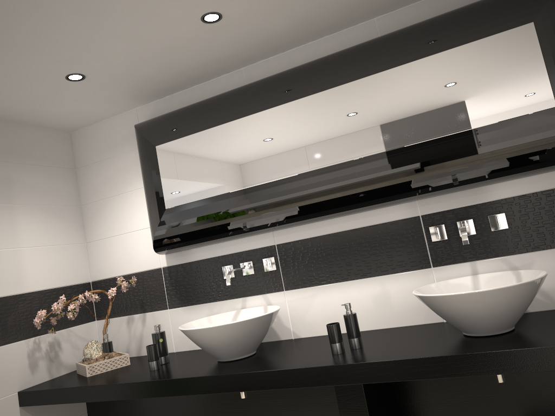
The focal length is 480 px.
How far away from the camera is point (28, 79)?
2.62 metres

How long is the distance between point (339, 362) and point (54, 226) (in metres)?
2.23

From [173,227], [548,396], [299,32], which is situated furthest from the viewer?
[173,227]

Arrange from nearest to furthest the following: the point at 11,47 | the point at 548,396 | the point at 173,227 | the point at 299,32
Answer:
the point at 548,396 < the point at 11,47 < the point at 299,32 < the point at 173,227

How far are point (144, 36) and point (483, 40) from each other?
63.7 inches

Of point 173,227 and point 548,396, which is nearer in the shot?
point 548,396

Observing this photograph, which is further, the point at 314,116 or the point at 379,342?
the point at 314,116

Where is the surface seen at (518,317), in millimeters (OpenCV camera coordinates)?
(992, 514, 1974)

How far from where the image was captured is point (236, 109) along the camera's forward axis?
2.73m

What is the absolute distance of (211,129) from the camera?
2.78 meters

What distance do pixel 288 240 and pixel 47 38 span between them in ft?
5.36

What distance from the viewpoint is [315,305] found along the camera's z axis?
2.75 m

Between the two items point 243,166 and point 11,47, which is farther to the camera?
point 243,166

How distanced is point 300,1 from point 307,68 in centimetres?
36

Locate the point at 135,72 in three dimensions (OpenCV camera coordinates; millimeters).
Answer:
(-825, -696, 2786)

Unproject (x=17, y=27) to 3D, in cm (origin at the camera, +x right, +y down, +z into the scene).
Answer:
(-115, -72, 211)

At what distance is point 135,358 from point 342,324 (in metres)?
1.47

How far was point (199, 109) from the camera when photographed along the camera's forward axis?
2864mm

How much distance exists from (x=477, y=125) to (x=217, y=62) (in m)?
1.51

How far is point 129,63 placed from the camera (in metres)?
2.66

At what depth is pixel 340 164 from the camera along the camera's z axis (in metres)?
2.46

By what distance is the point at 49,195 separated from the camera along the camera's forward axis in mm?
3305

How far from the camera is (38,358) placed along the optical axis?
2.96m
